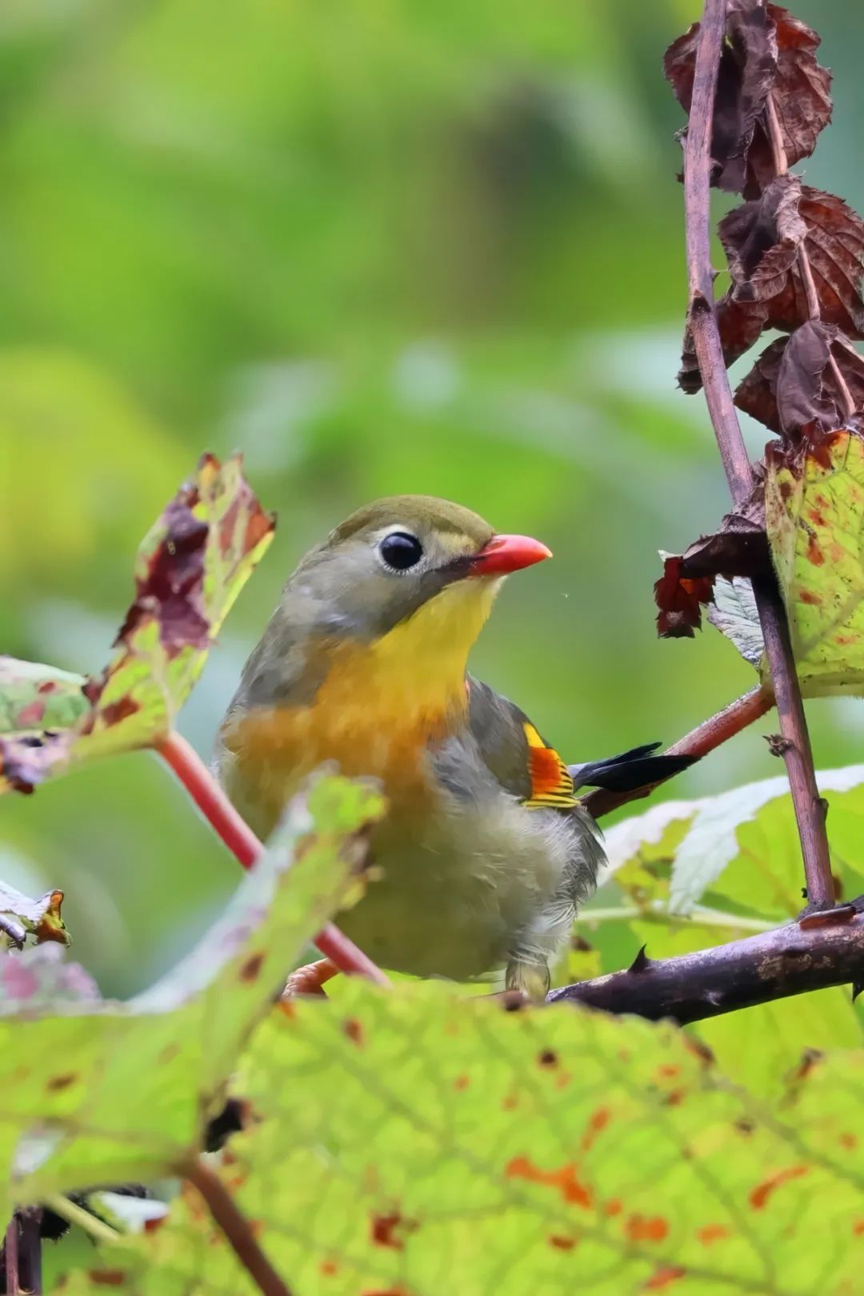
- the depth at the bird?
A: 0.695 m
B: 0.416 m
- B: 0.416 m
